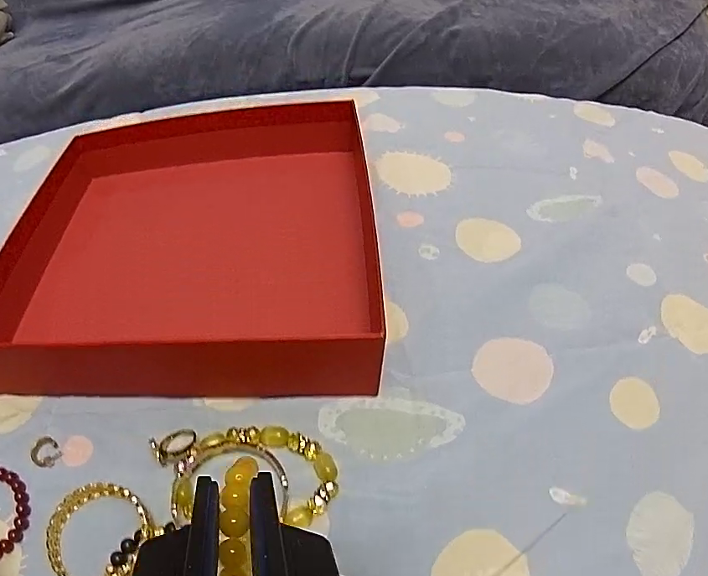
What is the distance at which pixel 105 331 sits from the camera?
0.299 meters

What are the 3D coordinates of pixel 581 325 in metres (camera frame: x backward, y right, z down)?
(-0.303, 0.143, 0.018)

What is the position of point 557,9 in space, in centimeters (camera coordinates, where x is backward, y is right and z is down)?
(-91.4, 45.0, -58.0)

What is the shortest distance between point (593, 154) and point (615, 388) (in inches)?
10.27

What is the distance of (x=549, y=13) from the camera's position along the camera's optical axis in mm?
902

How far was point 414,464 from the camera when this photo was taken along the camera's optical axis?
24.1cm

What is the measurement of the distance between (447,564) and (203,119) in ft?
1.194

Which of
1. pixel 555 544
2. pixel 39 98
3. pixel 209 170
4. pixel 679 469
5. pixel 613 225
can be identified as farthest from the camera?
pixel 39 98

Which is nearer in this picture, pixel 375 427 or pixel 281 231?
pixel 375 427

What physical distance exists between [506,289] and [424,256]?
5.8cm

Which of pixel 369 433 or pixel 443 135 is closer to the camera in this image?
pixel 369 433

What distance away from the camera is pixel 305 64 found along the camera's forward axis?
34.53 inches

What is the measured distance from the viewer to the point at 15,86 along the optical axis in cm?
83.8

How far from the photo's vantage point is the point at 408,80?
90.6 cm

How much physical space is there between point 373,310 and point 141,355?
0.408 feet

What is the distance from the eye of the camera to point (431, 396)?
26.8 centimetres

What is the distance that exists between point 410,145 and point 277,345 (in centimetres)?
27.3

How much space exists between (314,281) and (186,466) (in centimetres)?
14.1

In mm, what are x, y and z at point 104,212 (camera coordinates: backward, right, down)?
(-388, -200, -67)

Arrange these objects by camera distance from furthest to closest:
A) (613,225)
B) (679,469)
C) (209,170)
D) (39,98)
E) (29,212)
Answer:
(39,98) → (209,170) → (613,225) → (29,212) → (679,469)

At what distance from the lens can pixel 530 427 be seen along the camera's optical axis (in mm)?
255

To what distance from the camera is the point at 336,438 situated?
9.87 inches

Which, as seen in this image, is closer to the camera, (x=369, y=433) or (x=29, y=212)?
(x=369, y=433)
